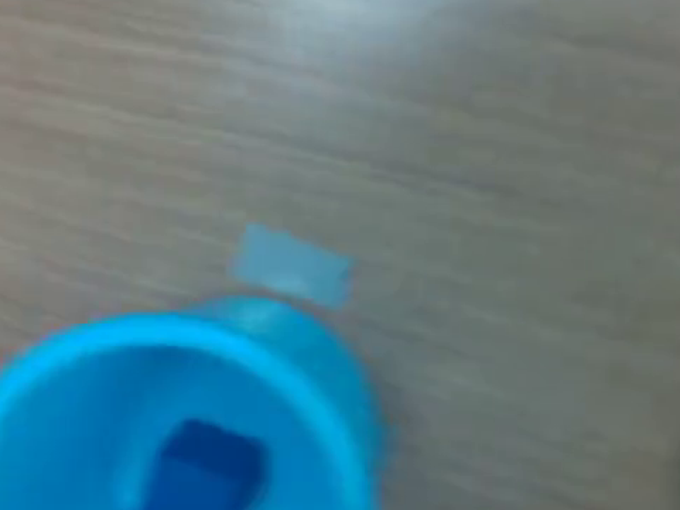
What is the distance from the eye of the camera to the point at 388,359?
26.0 cm

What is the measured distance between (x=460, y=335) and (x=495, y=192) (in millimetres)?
44

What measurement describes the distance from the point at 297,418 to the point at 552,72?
0.409 feet

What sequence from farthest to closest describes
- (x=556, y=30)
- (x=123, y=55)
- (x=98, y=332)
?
(x=123, y=55) → (x=556, y=30) → (x=98, y=332)

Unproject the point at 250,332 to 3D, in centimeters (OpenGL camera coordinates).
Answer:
(-2.0, -1.7, -19.5)

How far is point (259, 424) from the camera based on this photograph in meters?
0.262

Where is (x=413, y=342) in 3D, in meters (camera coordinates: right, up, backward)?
(0.022, -0.026, -0.258)

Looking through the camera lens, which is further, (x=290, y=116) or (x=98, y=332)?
(x=290, y=116)

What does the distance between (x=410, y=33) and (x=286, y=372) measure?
11.2 centimetres

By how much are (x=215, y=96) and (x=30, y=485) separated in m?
0.118

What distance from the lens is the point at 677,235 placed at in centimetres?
24.3

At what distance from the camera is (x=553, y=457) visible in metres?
0.256

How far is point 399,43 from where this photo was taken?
248 mm

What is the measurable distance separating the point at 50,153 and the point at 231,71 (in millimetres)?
61

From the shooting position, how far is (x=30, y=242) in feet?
0.894

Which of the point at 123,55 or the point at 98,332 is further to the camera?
the point at 123,55

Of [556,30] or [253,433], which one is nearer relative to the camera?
[556,30]

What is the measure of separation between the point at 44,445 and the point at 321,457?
0.249ft

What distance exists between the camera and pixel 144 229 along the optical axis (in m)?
0.266

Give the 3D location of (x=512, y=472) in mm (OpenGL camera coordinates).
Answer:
(52, -66, -259)

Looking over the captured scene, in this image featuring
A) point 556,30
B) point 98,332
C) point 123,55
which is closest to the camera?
point 98,332

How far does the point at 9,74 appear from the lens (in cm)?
26.7

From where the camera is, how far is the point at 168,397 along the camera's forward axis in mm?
265
